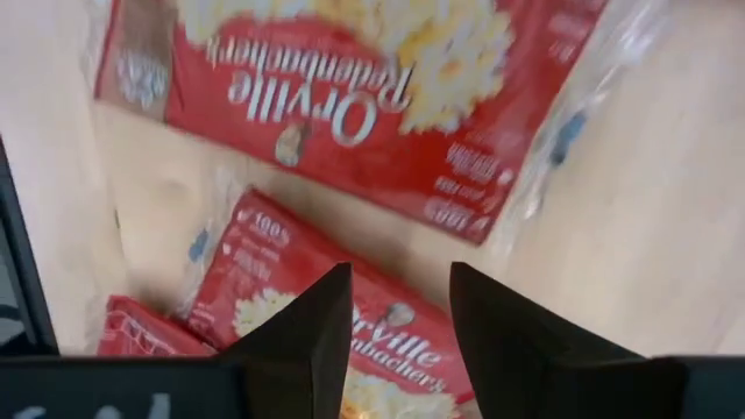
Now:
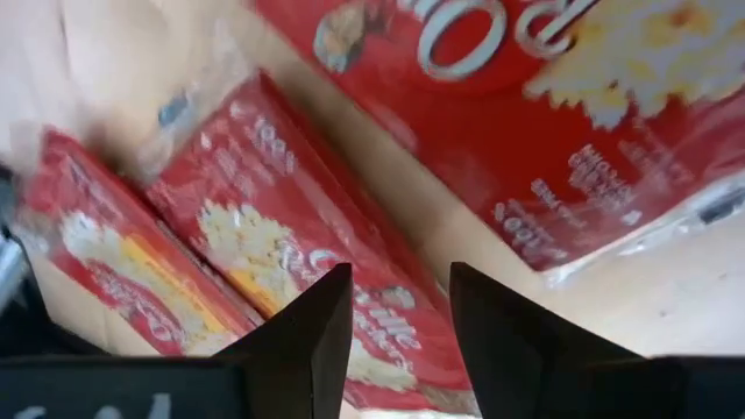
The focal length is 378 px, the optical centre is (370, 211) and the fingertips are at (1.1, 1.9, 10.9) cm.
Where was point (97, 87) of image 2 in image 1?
[141, 253]
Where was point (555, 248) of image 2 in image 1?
[477, 220]
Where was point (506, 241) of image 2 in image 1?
[448, 231]
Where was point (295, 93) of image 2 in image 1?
[278, 196]
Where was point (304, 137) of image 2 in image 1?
[290, 215]
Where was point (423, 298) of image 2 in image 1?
[422, 309]
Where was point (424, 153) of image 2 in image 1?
[366, 190]
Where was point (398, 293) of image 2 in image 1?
[400, 311]
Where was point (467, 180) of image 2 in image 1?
[399, 198]
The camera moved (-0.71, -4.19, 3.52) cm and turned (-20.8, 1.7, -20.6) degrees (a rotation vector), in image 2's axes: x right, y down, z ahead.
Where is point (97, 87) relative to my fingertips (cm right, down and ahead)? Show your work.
In image 1: (141, 253)
Lens distortion: small
Without the rotation = (141, 253) rotated by (20.8, -1.7, 20.6) degrees = (135, 21)
Shift in y = 21 - 87 = -66 px
Pixels from centre = 21 - 211 = -190 px
Depth = (focal length * move down - pixels from centre * move ahead) / shift = (378 * (-4.19) - (-190) * 3.52) / (-66) = (-1583.82 - (-668.8)) / (-66) = -915.02 / (-66) = 13.9 cm
Right of the camera ≈ -10.2 cm
Down from the camera ≈ -4.6 cm
From the fingertips = (right, down, depth) - fingertips = (-10.2, -4.6, 13.9) - (1.1, 1.9, 10.9) = (-11.3, -6.5, 3.0) cm
Would the fingertips close on that exact spot? no
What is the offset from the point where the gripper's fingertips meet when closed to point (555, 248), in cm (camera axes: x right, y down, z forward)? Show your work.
In image 1: (477, 220)
Lens distortion: small
Without the rotation = (477, 220) rotated by (20.8, -1.7, 20.6) degrees = (484, 119)
Shift in y = 119 - 248 = -129 px
Pixels from centre = 119 - 211 = -92 px
Depth = (focal length * move down - pixels from centre * move ahead) / shift = (378 * (-4.19) - (-92) * 3.52) / (-129) = (-1583.82 - (-323.84)) / (-129) = -1259.98 / (-129) = 9.8 cm
Right of the camera = (x - centre x) * depth / focal length = (555 - 370) * 9.8 / 378 = 4.8 cm
Down from the camera = (y - centre y) * depth / focal length = (248 - 211) * 9.8 / 378 = 1.0 cm
From the fingertips = (right, down, depth) - fingertips = (4.8, 1.0, 9.8) - (1.1, 1.9, 10.9) = (3.7, -0.9, -1.1) cm
Would the fingertips close on that exact spot? maybe
